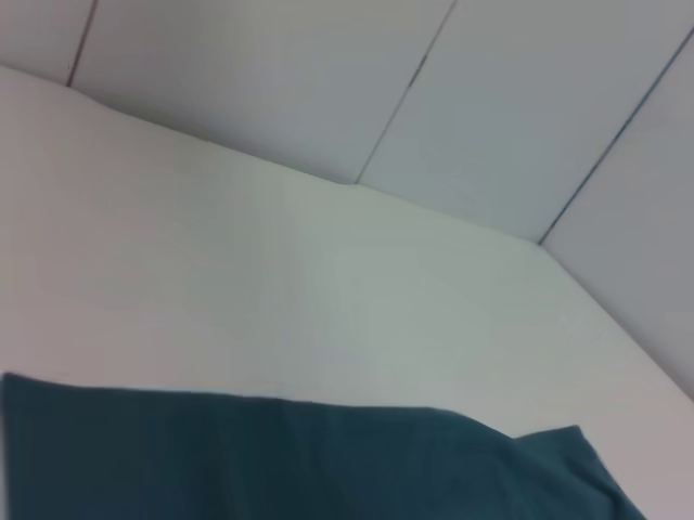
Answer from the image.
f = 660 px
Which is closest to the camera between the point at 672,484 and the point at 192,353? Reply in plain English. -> Should be the point at 192,353.
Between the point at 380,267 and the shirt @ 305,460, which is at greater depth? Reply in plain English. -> The farther one is the point at 380,267.
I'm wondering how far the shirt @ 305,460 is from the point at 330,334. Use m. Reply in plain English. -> Estimated: 0.161 m.
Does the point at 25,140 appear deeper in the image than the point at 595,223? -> no
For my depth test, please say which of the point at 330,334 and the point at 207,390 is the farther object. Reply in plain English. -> the point at 330,334
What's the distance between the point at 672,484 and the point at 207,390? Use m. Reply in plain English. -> About 0.488 m, straight-line.
